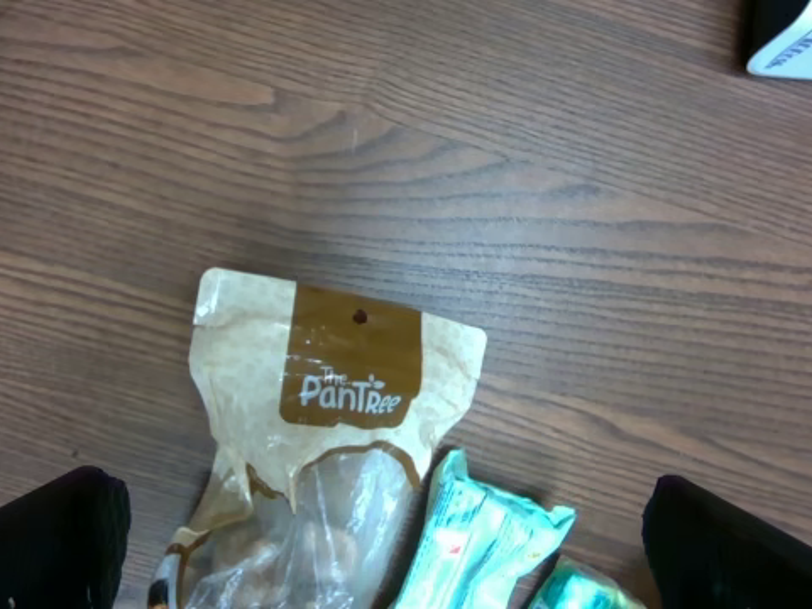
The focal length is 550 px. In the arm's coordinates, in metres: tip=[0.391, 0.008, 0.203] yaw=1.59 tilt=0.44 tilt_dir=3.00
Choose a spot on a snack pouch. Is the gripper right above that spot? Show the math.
Snack pouch: at (335, 373)
Going straight down, the gripper lands at: (353, 372)
Offset right in the image ≈ -0.008 m
Offset up in the image ≈ 0.000 m
Image right, in the arm's axes = (cos(yaw), sin(yaw)) = (cos(1.59), sin(1.59)) = (-0.019, 1.000)
Image up, in the arm's axes = (-sin(yaw), cos(yaw)) = (-1.000, -0.019)
Move = offset right * image right + offset up * image up = -0.008 * (-0.019, 1.000) + 0.000 * (-1.000, -0.019) = (0.000, -0.008) m
New position = tip + move = (0.391, 0.008) + (0.000, -0.008) = (0.391, 0.000) m
Length of the move = sqrt(0.000^2 + (-0.008)^2) = 0.008 m
Lined up (within 0.02 m)? 0.008 < 0.02, so yes
